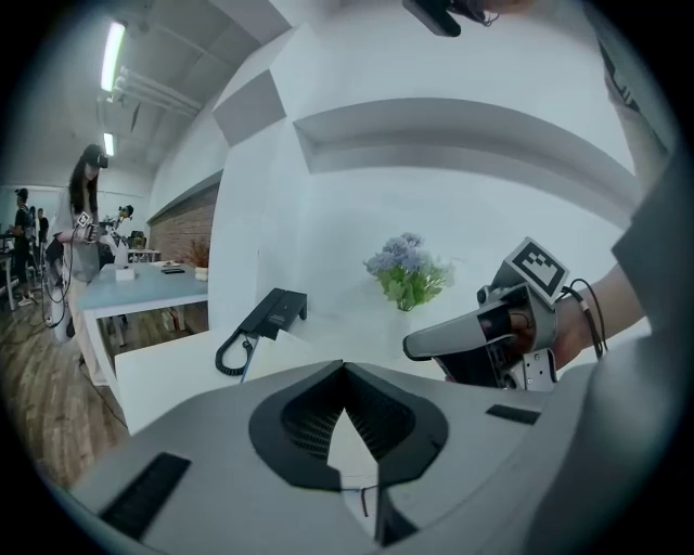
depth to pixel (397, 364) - 36.1 centimetres
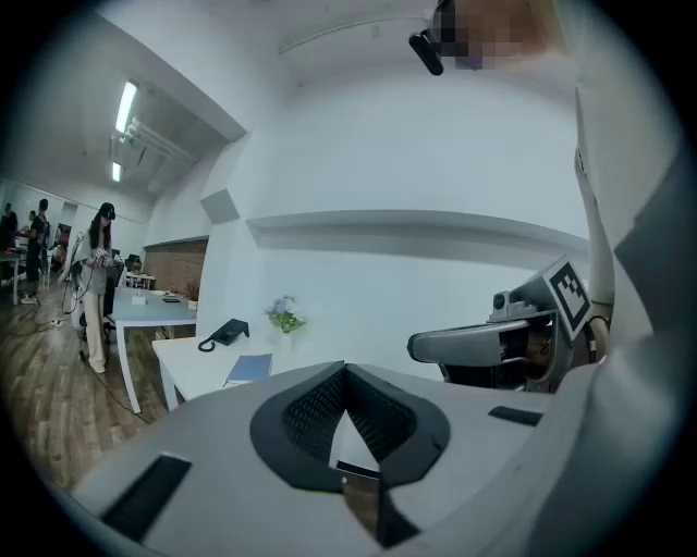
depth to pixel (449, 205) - 53.1 centimetres
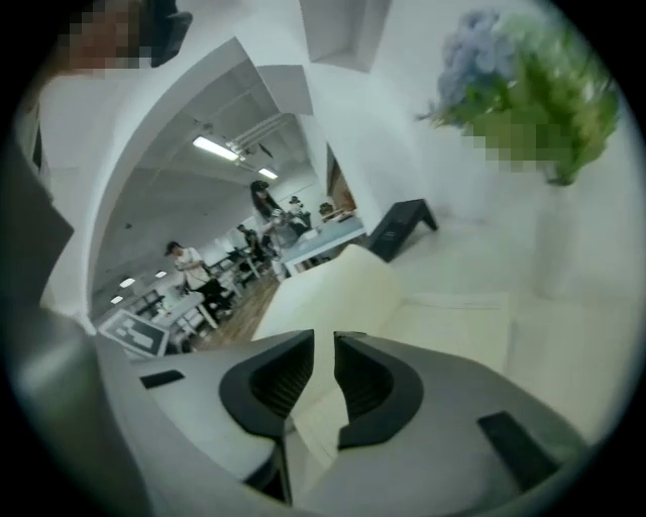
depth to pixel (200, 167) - 239.9 centimetres
